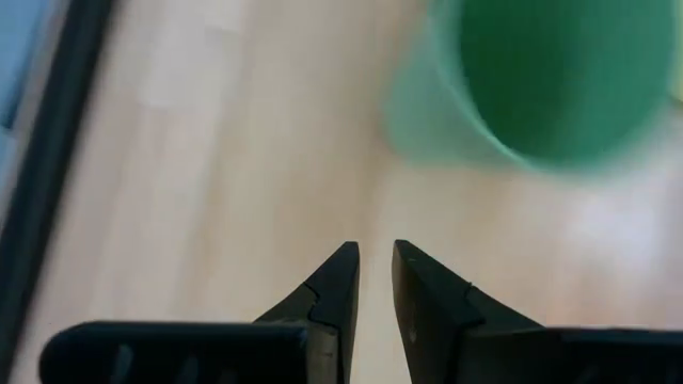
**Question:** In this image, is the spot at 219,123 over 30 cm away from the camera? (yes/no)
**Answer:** No.

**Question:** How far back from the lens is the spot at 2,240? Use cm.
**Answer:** 22.6 cm, roughly.

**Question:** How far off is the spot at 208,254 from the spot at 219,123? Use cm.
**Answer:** Somewhere around 8.4 cm.

